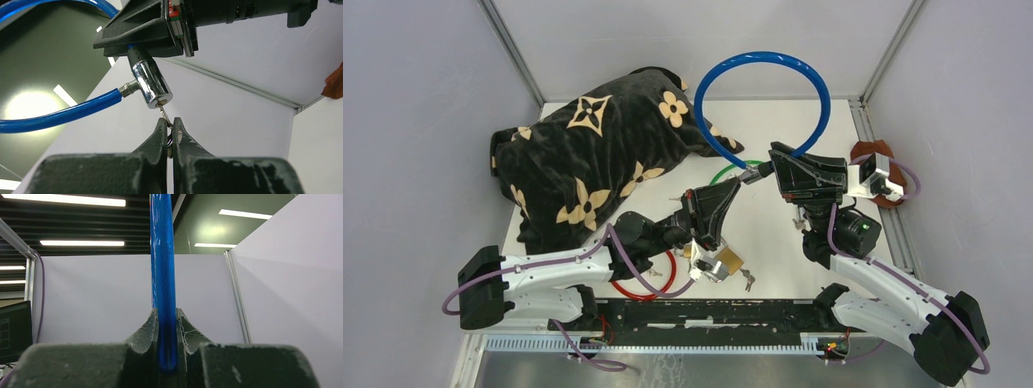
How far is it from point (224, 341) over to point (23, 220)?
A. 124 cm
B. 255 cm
B
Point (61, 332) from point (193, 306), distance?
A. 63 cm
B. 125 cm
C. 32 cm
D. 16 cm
A
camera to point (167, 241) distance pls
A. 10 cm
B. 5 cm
A
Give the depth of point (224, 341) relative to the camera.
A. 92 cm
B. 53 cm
A
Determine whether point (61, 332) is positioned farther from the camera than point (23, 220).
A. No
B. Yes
A
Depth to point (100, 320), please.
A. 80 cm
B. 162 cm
A
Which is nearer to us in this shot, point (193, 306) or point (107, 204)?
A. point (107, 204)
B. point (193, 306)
B
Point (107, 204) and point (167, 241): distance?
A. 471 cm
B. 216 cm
B
